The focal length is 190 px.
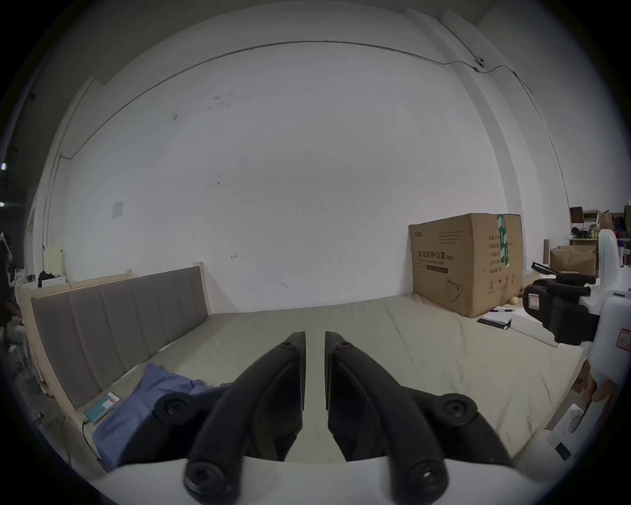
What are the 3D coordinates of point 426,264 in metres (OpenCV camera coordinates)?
(0.711, 0.070, 1.073)

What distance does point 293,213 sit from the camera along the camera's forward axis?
1209 millimetres

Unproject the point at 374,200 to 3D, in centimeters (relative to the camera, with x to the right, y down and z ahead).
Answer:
(41.0, -36.6, 122.6)

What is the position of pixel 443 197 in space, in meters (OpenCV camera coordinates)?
(1.035, -0.453, 1.245)

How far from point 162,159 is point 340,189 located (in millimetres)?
1571

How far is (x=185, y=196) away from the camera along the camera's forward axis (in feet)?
3.834

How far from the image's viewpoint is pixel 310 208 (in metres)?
1.212

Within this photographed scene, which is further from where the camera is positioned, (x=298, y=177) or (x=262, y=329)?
(x=298, y=177)

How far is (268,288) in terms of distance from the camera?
1.215 m

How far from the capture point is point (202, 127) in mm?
1155

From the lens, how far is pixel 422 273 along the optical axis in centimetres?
111.6

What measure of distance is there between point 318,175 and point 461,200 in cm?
124.7

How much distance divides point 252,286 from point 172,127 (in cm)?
167.6

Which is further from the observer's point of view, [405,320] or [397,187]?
[397,187]

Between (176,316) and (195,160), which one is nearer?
(176,316)

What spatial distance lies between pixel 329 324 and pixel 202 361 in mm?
608

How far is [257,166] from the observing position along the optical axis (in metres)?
1.188

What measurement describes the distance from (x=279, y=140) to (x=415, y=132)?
1.121 meters

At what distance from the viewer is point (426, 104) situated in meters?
1.204

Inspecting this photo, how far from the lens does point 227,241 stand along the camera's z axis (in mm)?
1196

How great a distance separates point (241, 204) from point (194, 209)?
0.390 meters
